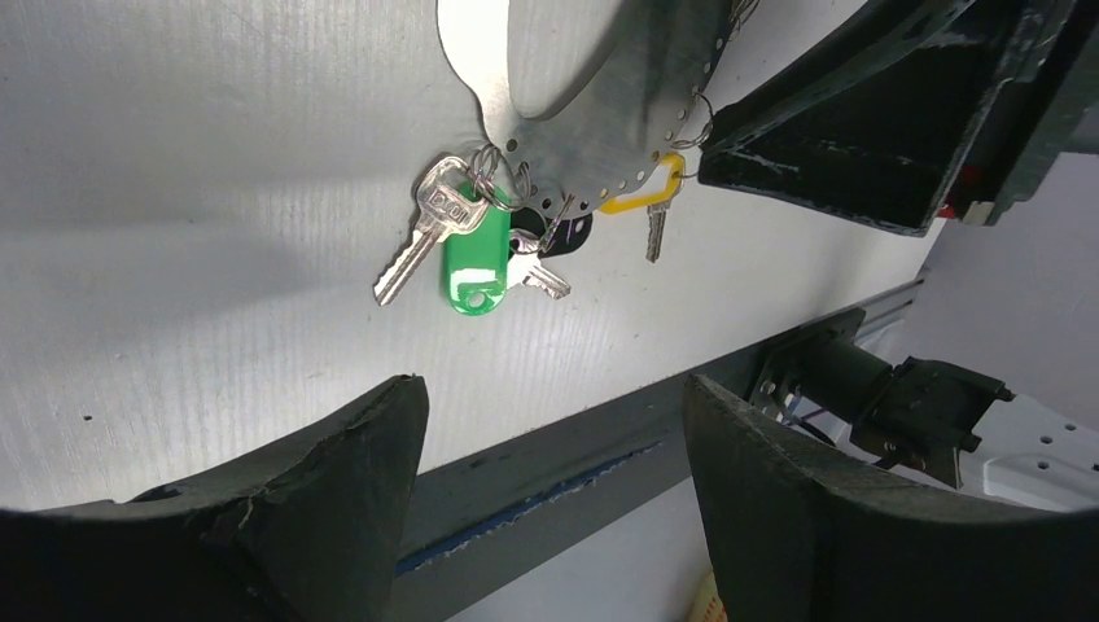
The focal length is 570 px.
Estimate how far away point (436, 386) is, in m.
0.218
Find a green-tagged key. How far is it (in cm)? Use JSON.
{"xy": [474, 264], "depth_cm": 19.3}
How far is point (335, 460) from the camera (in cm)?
9.1
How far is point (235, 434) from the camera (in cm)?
17.0
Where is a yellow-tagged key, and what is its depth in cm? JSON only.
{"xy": [627, 201], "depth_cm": 23.9}
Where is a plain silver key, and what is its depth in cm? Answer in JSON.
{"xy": [451, 214], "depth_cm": 18.0}
